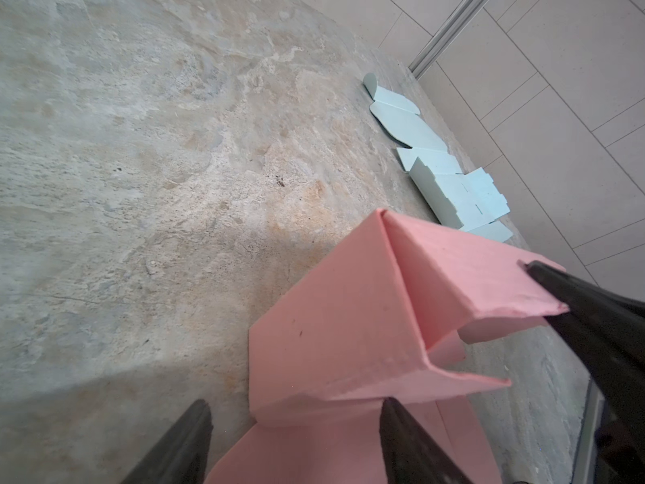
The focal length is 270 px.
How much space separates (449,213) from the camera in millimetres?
351

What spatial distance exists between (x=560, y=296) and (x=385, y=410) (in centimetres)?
8.1

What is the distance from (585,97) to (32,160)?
0.838 m

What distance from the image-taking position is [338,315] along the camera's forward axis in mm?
91

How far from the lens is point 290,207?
0.220 m

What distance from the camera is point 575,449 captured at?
0.319 m

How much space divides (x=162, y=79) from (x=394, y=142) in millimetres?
328

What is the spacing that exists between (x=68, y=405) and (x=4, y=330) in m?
0.036

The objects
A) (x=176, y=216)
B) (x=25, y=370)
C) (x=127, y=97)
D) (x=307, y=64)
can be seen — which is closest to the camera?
(x=25, y=370)

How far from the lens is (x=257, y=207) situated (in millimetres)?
197

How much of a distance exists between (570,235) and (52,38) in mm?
831

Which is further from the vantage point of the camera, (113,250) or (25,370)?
(113,250)

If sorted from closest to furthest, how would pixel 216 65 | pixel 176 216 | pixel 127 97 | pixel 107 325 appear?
pixel 107 325
pixel 176 216
pixel 127 97
pixel 216 65

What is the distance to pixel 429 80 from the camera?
79.5 centimetres

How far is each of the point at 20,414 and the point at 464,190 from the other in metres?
0.587

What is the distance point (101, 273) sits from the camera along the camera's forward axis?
0.383 ft

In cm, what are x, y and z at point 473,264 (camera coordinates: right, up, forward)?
(4.8, -0.7, 9.2)

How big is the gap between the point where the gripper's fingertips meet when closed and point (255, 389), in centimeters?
4.2

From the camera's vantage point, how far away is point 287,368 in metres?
0.107

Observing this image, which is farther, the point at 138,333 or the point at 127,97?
the point at 127,97

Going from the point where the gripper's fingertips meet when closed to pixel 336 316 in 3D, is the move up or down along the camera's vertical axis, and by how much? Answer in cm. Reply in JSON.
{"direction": "up", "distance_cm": 3.2}

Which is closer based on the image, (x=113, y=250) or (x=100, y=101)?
(x=113, y=250)

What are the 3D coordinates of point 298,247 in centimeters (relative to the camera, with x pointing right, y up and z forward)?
(-1.9, -0.4, 20.3)

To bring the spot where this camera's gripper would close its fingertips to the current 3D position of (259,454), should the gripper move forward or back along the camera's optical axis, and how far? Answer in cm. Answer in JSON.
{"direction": "forward", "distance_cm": 2.9}

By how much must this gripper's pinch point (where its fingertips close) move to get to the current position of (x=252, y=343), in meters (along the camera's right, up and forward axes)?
(-0.028, 0.005, 0.049)

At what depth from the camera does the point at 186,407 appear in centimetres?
11.2

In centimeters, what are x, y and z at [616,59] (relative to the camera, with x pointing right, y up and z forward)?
(52.9, 30.9, 57.3)
